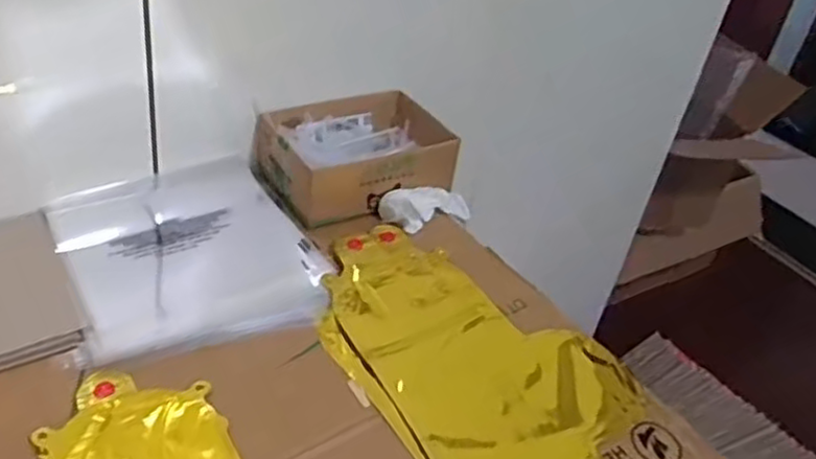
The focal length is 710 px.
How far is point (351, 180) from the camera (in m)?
0.75
